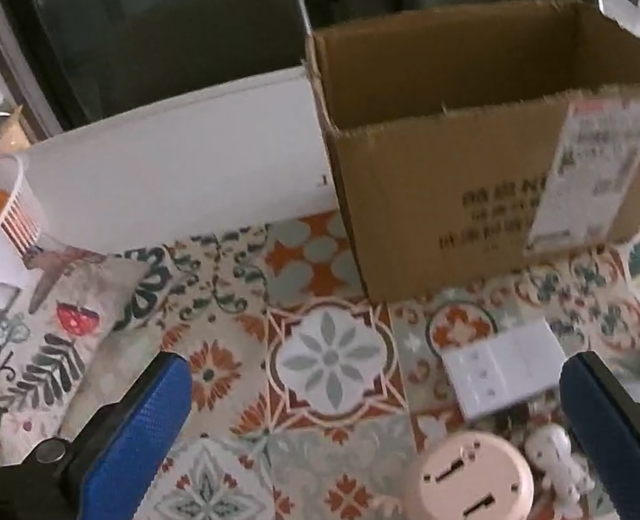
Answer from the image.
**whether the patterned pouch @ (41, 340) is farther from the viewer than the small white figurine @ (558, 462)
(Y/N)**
Y

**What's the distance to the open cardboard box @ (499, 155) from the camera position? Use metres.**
Around 0.230 m

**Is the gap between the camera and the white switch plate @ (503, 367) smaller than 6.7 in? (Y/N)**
N

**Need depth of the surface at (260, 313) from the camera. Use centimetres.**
Around 35.1 cm

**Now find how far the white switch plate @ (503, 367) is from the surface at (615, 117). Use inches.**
Around 6.6 in

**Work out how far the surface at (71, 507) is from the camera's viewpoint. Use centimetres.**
Around 6.2 cm

